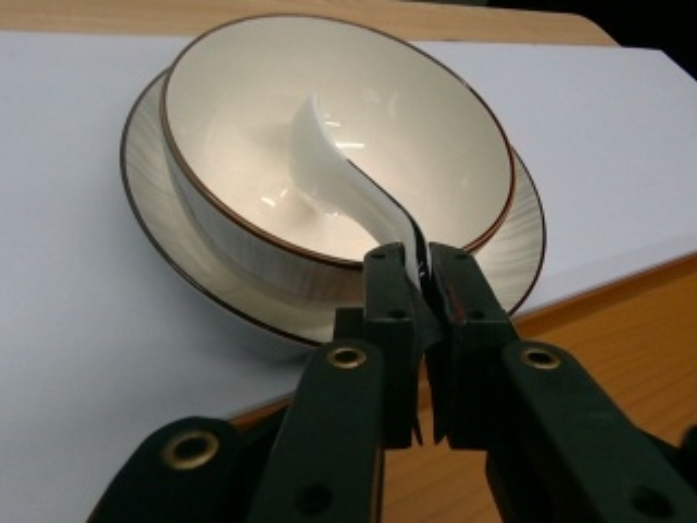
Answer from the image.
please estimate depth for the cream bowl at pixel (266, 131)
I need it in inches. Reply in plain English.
The distance from the camera to the cream bowl at pixel (266, 131) is 7 in.

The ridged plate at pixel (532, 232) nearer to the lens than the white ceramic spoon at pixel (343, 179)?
No.

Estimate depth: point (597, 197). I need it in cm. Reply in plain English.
From the viewpoint of this photo, point (597, 197) is 29 cm away.

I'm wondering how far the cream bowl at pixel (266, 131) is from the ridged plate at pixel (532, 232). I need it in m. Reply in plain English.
The distance separating the ridged plate at pixel (532, 232) and the cream bowl at pixel (266, 131) is roughly 0.12 m.

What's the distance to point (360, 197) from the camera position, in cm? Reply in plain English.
From where the picture was taken, point (360, 197) is about 14 cm away.

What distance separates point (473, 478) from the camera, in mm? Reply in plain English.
The distance from the camera to point (473, 478) is 166 mm.

